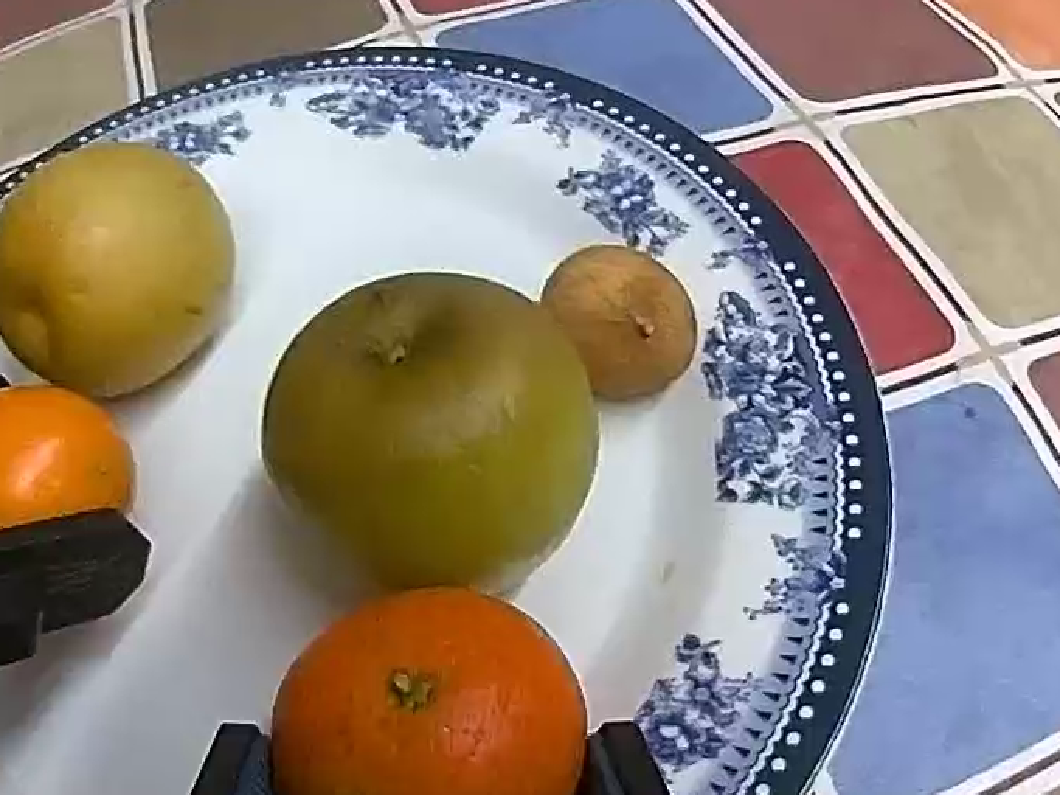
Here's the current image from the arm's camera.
With the camera turned upside down around its lens axis, which side of the green apple would the yellow pear be on, right or left? Format: JSON
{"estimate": "right"}
After turning this image a quarter turn clockwise, is the yellow pear below or above the darker tangerine near (430, 744)? Format: JSON
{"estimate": "above"}
To get the blue-and-white plate near (787, 418) out of the picture by the longest sideways route, do I slide it right or left? Format: JSON
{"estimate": "left"}
If I put my fingers on the right side of the darker tangerine near (430, 744), from the camera's view, are they between the darker tangerine near (430, 744) and the small brown fruit near (620, 320)? Format: JSON
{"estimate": "yes"}
